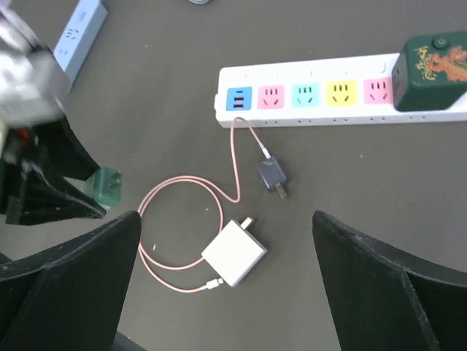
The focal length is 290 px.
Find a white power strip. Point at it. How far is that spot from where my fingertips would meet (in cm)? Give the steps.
Where the fingertips would meet: pixel (226, 216), depth ≈ 14.9 cm
White power strip: pixel (347, 91), depth ≈ 33.9 cm
Ahead = object depth - fingertip depth = 33.9 - 14.9 = 19.0 cm
Right of the fingertips ≈ 14.0 cm
Down from the fingertips ≈ -12.3 cm
Straight-line distance = √(ahead² + right² + down²) = √(19.0² + 14.0² + (-12.3)²) = 26.6 cm
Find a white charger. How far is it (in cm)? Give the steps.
Pixel: (234, 251)
Edges: (219, 232), (254, 265)
Size in the image = √((254 - 219)² + (265 - 232)²) = 48 px
Physical size ≈ 5.4 cm
Depth = focal length · physical size / size in the image = 290 · 5.4 / 48 = 32.6 cm
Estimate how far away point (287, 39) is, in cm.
40.9
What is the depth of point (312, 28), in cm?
40.2
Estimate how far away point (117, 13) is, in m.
0.507
